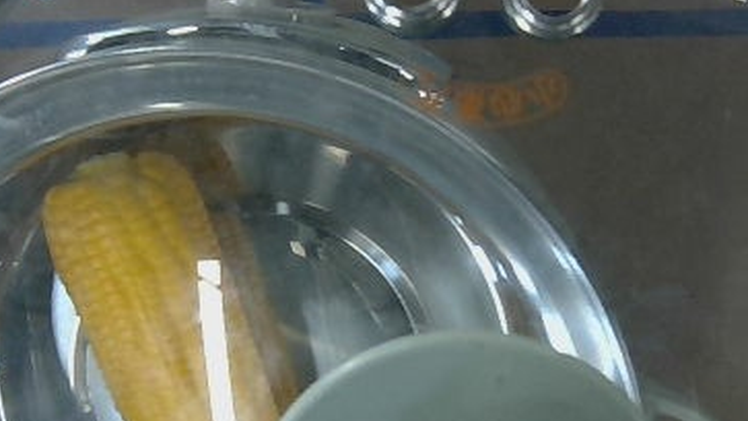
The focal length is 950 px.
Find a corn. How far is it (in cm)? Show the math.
Pixel: (145, 269)
Endpoints: (117, 406), (256, 343)
Size in the image = √((256 - 117)² + (406 - 343)²) = 153 px
Real size ≈ 4.2 cm
Distance = focal length × real size / size in the image = 950 × 4.2 / 153 = 26.1 cm
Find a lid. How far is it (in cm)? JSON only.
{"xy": [547, 62], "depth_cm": 39.2}
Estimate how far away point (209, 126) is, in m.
0.241
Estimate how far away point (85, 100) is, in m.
0.220
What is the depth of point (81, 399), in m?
0.262
